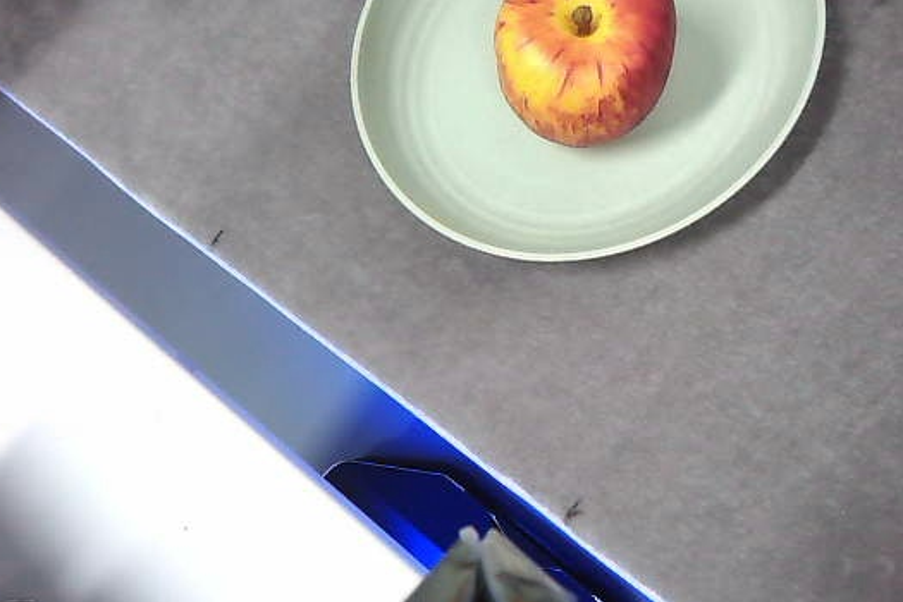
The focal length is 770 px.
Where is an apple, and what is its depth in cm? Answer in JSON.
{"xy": [585, 64], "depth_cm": 28.5}
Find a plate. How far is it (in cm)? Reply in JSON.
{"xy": [485, 160], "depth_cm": 35.4}
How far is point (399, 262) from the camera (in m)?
0.356
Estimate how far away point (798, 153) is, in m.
0.322
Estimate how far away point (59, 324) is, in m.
0.392
